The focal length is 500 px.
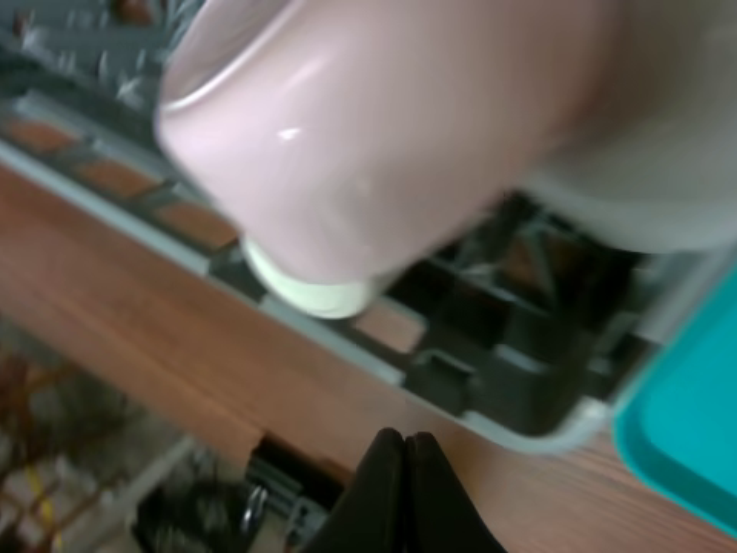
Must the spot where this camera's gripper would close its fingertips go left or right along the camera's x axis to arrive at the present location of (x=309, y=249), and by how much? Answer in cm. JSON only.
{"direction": "left", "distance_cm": 2.0}

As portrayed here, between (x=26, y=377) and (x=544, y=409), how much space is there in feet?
6.625

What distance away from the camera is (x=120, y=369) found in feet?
1.541

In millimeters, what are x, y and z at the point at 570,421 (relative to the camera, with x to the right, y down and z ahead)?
(72, 52, 172)

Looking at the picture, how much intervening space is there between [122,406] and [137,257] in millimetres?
1811

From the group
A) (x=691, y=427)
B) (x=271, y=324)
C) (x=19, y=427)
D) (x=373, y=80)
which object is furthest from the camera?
(x=19, y=427)

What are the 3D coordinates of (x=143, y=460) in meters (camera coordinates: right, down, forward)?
(-0.896, 0.735, 2.057)

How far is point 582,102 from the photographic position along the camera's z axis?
0.328 ft

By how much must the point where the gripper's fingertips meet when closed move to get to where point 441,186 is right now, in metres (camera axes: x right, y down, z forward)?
(0.008, -0.051, 0.002)

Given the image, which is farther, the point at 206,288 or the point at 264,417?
the point at 264,417

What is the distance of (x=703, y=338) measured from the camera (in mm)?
234

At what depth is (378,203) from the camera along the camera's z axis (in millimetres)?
101

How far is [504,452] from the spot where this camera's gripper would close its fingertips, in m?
0.255

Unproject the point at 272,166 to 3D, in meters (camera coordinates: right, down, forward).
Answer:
(-0.019, -0.022, 0.102)

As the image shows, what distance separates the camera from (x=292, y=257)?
11.8 centimetres

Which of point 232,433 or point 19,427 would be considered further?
point 19,427

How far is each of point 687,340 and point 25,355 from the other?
2.090 meters

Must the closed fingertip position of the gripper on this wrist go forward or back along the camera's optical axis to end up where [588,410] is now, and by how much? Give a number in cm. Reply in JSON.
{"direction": "forward", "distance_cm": 7.1}

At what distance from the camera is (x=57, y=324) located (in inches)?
19.03

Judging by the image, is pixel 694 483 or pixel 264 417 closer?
pixel 694 483

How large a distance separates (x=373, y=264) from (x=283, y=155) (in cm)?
3.0

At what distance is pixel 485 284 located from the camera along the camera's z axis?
0.258 metres

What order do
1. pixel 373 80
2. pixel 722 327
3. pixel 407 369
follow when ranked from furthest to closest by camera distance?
pixel 722 327 > pixel 407 369 > pixel 373 80

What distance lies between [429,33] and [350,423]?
32.4cm

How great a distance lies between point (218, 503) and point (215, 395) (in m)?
1.726

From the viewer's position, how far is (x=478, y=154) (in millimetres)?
93

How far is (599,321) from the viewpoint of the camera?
194 mm
